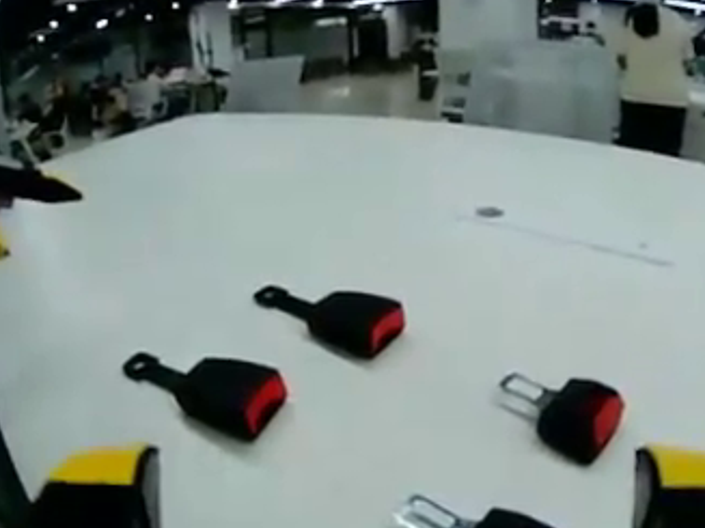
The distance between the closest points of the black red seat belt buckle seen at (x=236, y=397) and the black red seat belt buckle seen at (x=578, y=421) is 14.7 cm.
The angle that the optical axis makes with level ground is 27 degrees.
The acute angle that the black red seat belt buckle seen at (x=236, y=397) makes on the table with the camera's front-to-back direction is 63 degrees.
